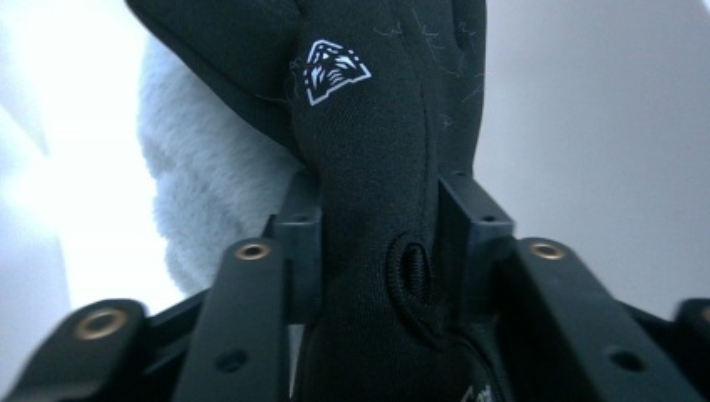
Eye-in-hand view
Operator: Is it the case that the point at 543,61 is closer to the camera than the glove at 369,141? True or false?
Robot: False
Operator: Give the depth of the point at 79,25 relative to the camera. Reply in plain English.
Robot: It's about 18.1 centimeters away.
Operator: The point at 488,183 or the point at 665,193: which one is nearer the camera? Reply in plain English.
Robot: Looks like the point at 488,183.
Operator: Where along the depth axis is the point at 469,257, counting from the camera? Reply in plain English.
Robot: That's 8.0 centimeters.
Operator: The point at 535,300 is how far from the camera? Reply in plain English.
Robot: Looks like 6.4 centimeters.
